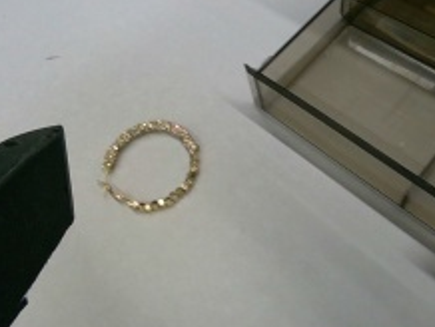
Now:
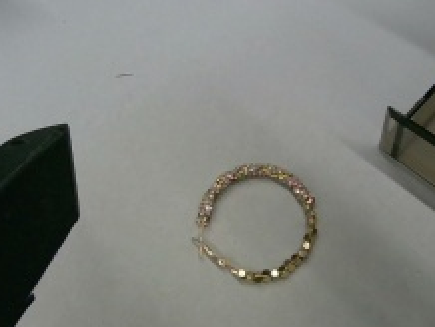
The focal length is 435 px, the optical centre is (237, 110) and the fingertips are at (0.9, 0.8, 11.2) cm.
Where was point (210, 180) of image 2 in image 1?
[116, 136]
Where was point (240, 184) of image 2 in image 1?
[140, 138]
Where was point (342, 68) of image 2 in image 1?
[231, 43]
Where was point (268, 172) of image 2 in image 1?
[163, 127]
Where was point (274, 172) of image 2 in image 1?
[167, 126]
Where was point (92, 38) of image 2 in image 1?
[27, 29]
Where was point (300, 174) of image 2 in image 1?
[189, 127]
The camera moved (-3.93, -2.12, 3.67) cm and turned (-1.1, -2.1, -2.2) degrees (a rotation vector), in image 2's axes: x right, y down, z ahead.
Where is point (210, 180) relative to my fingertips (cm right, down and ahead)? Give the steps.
Same point in image 1: (116, 136)
Lens distortion: small
With the camera's turn undone = (116, 136) rotated by (1.1, 2.1, 2.2) degrees = (132, 123)
Shift in x = 132 - 210 = -78 px
Pixels from centre = 132 - 237 = -105 px
Depth = (focal length × move right - pixels from centre × move ahead) / shift = (435 × (-3.93) - (-105) × 3.67) / (-78) = (-1709.55 - (-385.35)) / (-78) = -1324.2 / (-78) = 17.0 cm
Right of the camera = (x - centre x) × depth / focal length = (210 - 237) × 17.0 / 435 = -1.1 cm
Down from the camera = (y - centre y) × depth / focal length = (180 - 110) × 17.0 / 435 = 2.7 cm
Offset = (right, down, depth) - fingertips = (-1.1, 2.7, 17.0) - (0.9, 0.8, 11.2) = (-2.0, 1.9, 5.8) cm
Is that point where the fingertips would close? no
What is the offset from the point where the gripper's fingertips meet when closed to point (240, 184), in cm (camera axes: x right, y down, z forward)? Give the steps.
Same point in image 1: (140, 138)
Lens distortion: small
With the camera's turn undone = (140, 138) rotated by (1.1, 2.1, 2.2) degrees = (156, 126)
Shift in x = 156 - 240 = -84 px
Pixels from centre = 156 - 237 = -81 px
Depth = (focal length × move right - pixels from centre × move ahead) / shift = (435 × (-3.93) - (-81) × 3.67) / (-84) = (-1709.55 - (-297.27)) / (-84) = -1412.28 / (-84) = 16.8 cm
Right of the camera = (x - centre x) × depth / focal length = (240 - 237) × 16.8 / 435 = 0.1 cm
Down from the camera = (y - centre y) × depth / focal length = (184 - 110) × 16.8 / 435 = 2.9 cm
Offset = (right, down, depth) - fingertips = (0.1, 2.9, 16.8) - (0.9, 0.8, 11.2) = (-0.8, 2.1, 5.6) cm
Is that point where the fingertips would close? no
